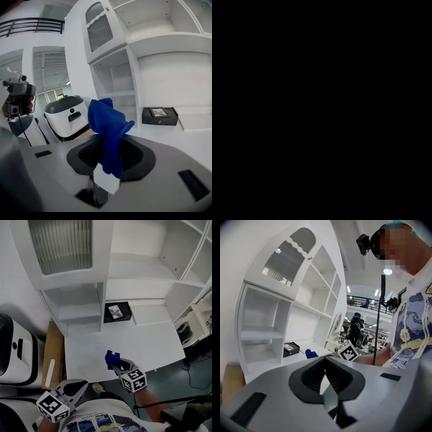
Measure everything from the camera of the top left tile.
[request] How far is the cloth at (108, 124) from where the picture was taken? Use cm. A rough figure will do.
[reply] 10 centimetres
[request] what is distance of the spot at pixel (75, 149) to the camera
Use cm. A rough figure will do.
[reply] 6 centimetres
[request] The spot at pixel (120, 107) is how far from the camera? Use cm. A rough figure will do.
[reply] 66 centimetres
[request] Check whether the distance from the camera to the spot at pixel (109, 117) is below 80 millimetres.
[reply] no
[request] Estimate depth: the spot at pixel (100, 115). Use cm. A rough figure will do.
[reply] 10 centimetres
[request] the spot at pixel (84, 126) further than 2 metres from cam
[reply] no
